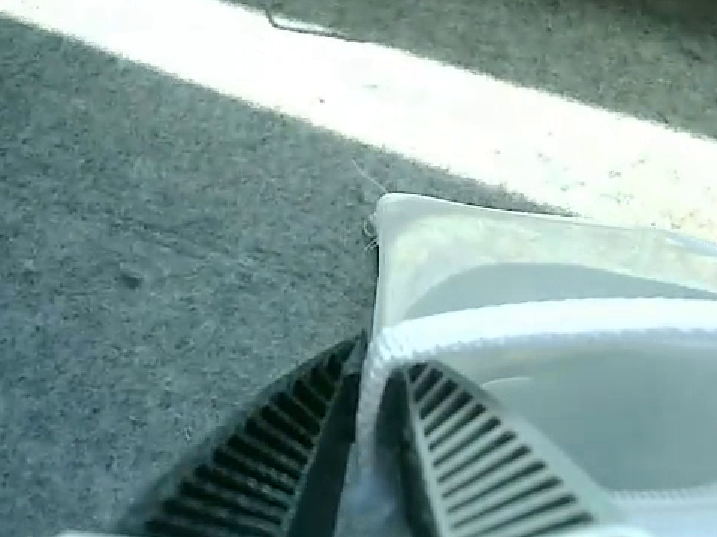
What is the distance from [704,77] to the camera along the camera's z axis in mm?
350

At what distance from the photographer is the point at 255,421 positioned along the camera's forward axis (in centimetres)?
10.6

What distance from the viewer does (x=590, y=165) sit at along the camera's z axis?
1.076 feet

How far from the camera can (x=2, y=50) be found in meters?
0.340

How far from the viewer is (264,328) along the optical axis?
292 millimetres

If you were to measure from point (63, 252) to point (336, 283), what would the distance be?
119 mm

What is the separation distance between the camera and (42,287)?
29.6 centimetres

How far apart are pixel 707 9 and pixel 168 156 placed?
0.300 metres

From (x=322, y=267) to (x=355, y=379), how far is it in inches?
7.03

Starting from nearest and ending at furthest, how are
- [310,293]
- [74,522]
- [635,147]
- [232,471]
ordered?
[232,471] → [74,522] → [310,293] → [635,147]

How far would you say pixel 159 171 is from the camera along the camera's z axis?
31.9cm

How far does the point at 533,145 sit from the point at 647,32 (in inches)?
3.99

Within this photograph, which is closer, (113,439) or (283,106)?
(113,439)

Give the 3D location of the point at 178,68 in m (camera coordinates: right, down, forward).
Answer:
(-0.089, -0.100, 0.340)

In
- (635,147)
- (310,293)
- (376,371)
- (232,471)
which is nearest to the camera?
(232,471)

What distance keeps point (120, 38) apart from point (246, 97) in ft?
0.238

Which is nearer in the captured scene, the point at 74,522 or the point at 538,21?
the point at 74,522

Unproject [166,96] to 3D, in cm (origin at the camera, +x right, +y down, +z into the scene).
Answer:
(-9.3, -8.4, 33.4)

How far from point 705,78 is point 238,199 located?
0.251 m

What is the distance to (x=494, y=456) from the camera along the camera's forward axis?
9.6 cm

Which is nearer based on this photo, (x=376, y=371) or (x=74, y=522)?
(x=376, y=371)

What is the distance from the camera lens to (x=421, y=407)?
0.367ft

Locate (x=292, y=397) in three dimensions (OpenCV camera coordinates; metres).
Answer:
(-0.011, 0.022, 0.115)
